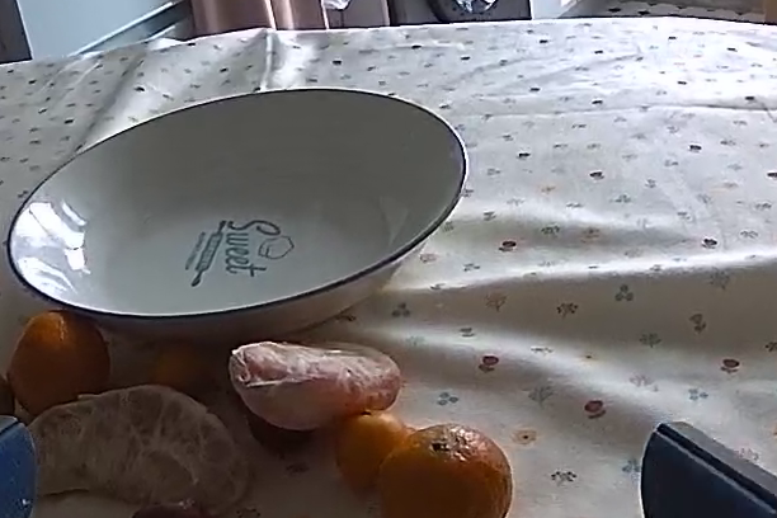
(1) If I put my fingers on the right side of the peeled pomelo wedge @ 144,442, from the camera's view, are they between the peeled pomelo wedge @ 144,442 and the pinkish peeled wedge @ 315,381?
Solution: yes
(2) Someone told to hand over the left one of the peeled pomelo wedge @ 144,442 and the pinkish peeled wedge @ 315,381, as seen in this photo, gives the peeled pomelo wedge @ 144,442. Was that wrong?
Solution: no
